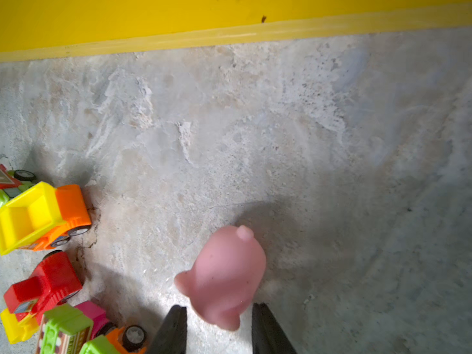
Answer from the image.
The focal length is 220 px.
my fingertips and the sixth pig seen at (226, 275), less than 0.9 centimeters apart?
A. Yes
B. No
B.
